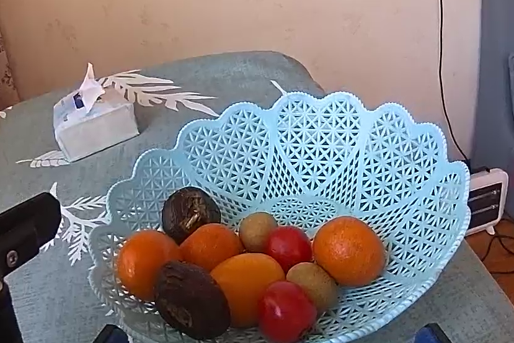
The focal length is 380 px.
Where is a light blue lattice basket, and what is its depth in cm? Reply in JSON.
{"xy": [308, 161], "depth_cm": 28.3}
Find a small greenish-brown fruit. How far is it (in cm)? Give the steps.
Pixel: (308, 276)
Edges: (296, 265), (334, 304)
Size in pixels = √((334 - 296)² + (304 - 265)²) = 54 px
True size ≈ 2.8 cm
Depth = focal length · true size / size in pixels = 380 · 2.8 / 54 = 19.7 cm
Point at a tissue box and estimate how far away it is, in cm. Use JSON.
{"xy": [91, 120], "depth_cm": 37.8}
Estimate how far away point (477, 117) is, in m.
1.361
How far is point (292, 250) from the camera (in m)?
0.210
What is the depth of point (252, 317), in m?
0.184
